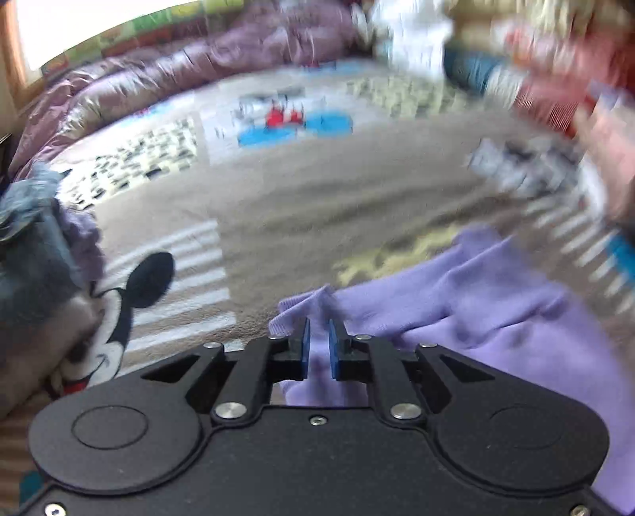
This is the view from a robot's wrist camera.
What's the distance from my viewpoint to the purple quilt seen at column 179, row 76 (cm)? Leave out the unit.
83.2
Distance from camera to the brown cartoon-print blanket seen at column 298, row 206: does it exceed 71 cm?
No.
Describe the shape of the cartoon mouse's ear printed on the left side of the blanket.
The ear is a rounded oval.
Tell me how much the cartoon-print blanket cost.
Can't tell from the photo.
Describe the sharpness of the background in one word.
Blurry
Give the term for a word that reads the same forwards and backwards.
A palindrome
